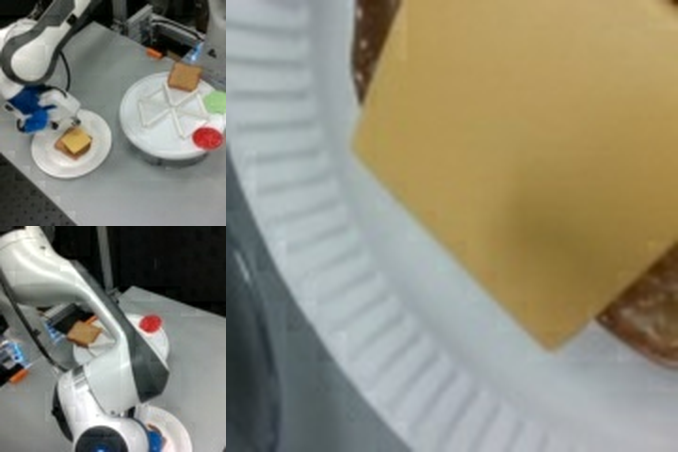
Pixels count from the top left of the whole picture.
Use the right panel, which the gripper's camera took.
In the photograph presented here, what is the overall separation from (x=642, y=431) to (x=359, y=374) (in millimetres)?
80

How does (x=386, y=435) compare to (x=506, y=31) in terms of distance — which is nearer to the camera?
(x=506, y=31)

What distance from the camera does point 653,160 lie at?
3.44 inches

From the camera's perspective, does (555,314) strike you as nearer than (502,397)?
Yes

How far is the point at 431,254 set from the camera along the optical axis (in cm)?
15.7

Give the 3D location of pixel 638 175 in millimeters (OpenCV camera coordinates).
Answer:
(26, -11, 90)

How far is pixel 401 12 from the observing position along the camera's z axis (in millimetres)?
106

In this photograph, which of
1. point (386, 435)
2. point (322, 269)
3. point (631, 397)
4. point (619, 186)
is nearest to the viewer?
point (619, 186)

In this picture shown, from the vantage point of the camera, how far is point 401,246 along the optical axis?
161 mm

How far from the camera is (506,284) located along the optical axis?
0.12 metres

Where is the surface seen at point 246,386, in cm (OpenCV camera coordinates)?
(-9.4, 6.0, 24.3)

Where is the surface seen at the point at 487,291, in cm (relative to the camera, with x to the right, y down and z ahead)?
(0.4, 1.0, 11.9)

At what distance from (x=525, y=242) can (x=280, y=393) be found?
0.17m

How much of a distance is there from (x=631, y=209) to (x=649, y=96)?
0.71 inches

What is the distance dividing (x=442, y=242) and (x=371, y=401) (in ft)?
0.23

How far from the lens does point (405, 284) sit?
6.39 inches

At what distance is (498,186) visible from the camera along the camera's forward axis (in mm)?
107

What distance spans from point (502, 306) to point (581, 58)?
5.3 cm

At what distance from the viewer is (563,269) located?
0.345 feet

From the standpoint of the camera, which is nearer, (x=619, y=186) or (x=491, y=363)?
(x=619, y=186)

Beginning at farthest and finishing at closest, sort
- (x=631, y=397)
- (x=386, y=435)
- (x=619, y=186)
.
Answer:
(x=386, y=435)
(x=631, y=397)
(x=619, y=186)

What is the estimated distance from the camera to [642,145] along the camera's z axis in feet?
0.29

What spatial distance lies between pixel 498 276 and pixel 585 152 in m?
0.03
